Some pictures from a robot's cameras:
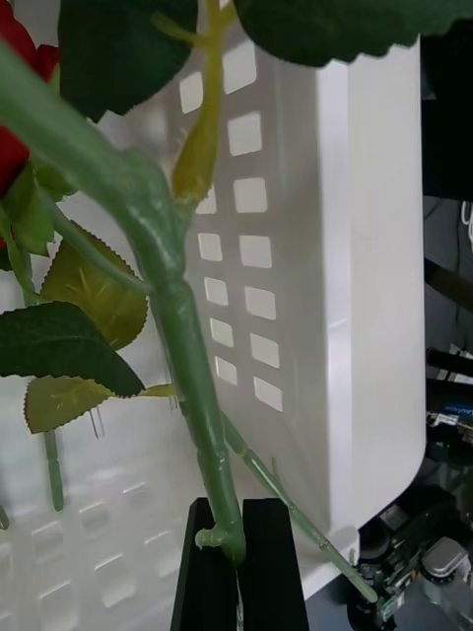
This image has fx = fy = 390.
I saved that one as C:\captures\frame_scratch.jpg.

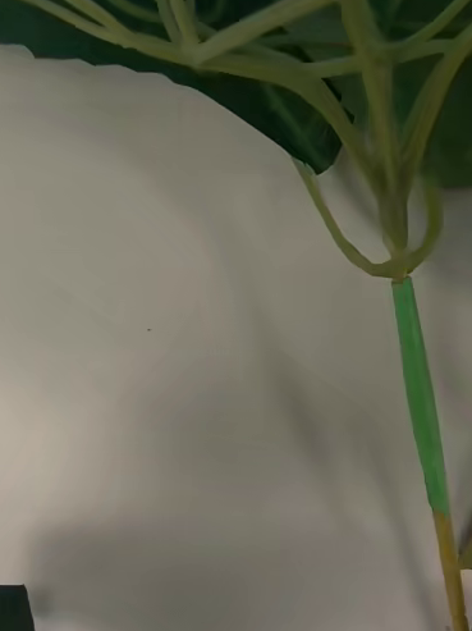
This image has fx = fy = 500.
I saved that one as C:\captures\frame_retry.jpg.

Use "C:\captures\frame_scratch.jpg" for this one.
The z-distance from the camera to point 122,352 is 22.0 centimeters.
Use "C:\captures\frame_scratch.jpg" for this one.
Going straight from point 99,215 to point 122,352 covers 7.6 centimeters.
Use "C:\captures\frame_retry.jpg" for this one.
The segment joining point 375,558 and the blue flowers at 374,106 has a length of 9.9 centimeters.
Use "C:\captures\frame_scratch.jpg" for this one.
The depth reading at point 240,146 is 16.6 centimeters.
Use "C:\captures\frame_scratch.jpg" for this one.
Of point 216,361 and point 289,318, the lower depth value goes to point 289,318.
